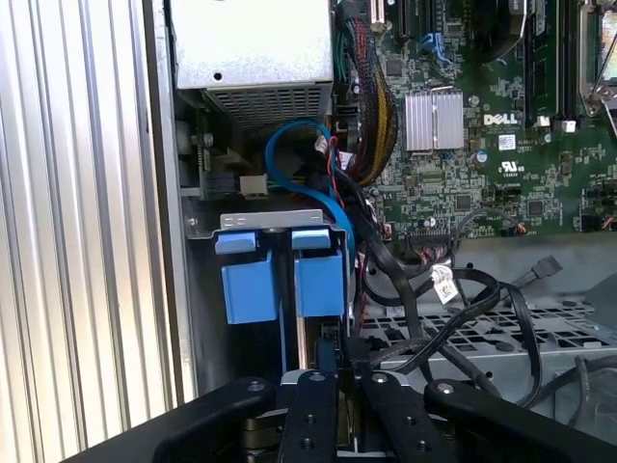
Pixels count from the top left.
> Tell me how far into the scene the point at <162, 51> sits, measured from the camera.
approximately 14.5cm
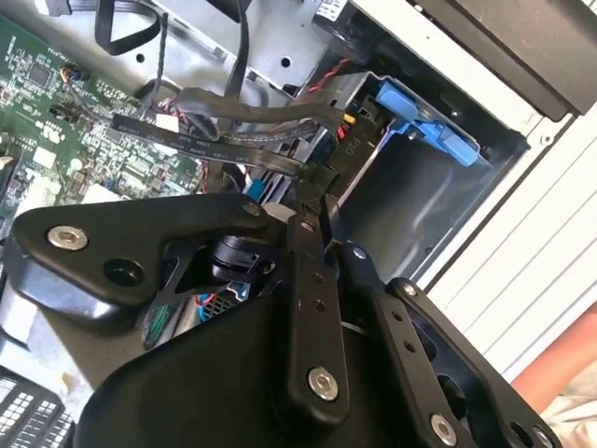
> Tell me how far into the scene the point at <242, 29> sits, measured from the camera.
approximately 17.3cm
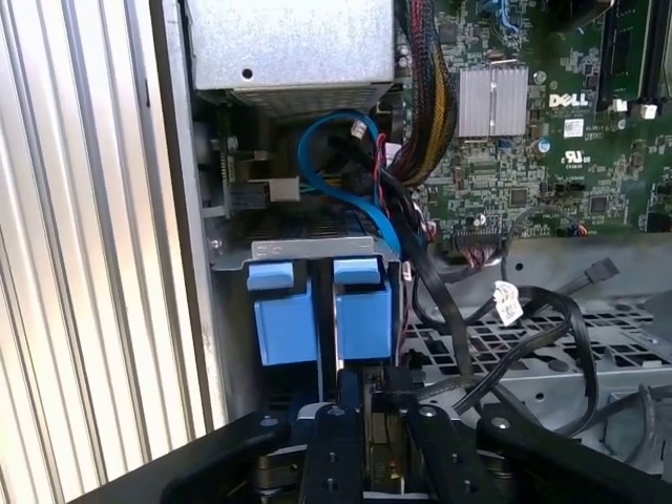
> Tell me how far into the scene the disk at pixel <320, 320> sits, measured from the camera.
approximately 17.3cm
